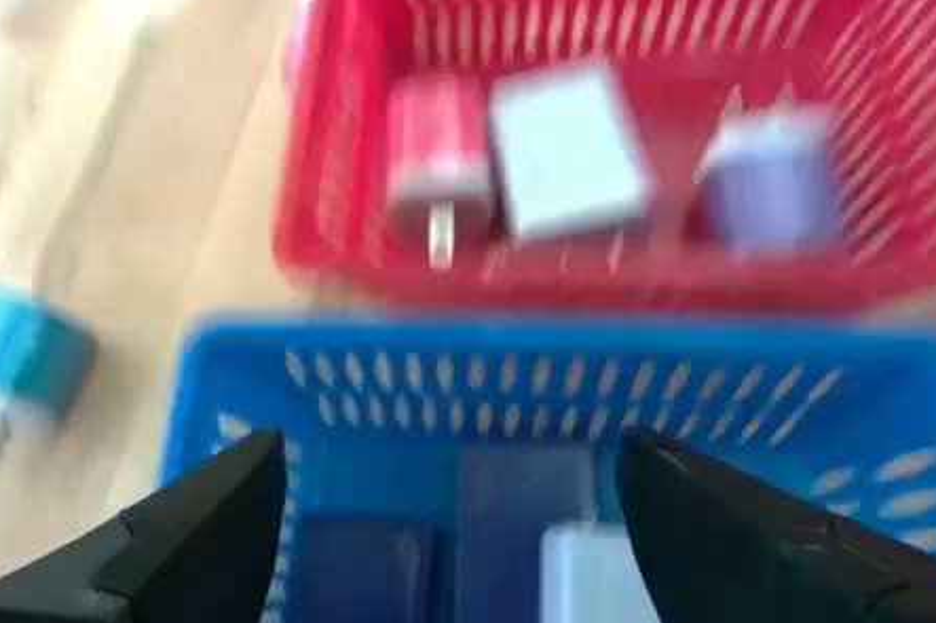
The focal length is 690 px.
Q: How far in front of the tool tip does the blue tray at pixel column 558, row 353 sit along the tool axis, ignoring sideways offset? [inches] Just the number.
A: 1.3
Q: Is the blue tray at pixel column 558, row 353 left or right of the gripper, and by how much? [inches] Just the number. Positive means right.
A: 0.9
